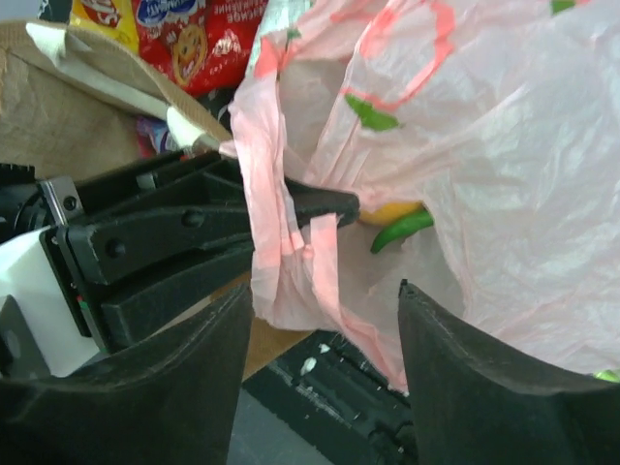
if the hand moves 4.1 cm straight ahead, does it still fall short of the pink bag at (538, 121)
Yes.

Horizontal alignment with the pink bag requires moving which way, left or right? Reply in plain English.
Right.

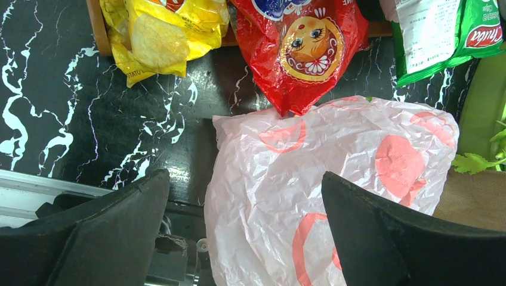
if the hand moves 10 cm straight ahead, does it still fall short of the red packet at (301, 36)
Yes.

Horizontal alignment with the red packet requires moving which way, left or right? Reply in plain English.
Right.

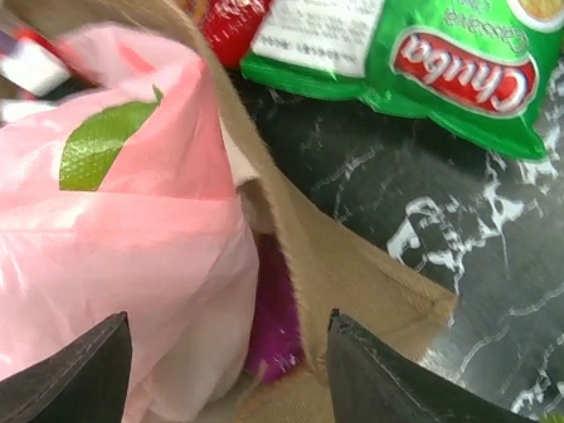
if the hand moves 10 cm straight ahead, does it still fall short of the green Chuba packet at (419, 29)
Yes.

Horizontal alignment with the green Chuba packet at (419, 29) requires moving which way, left or right? Reply in plain English.
Right.

